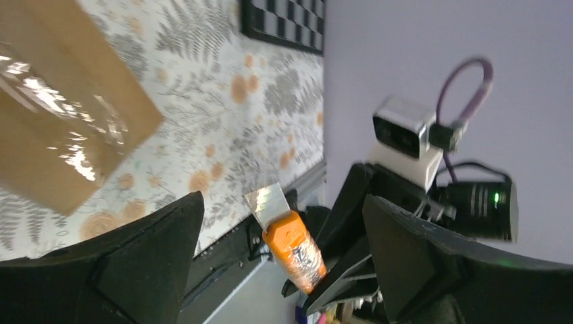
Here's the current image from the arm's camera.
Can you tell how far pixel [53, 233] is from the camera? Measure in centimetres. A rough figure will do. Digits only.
27
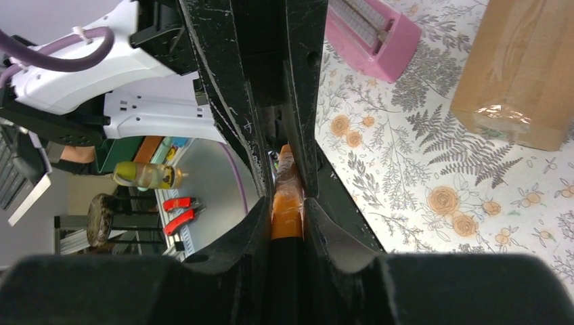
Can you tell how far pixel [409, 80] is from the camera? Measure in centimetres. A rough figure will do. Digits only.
46
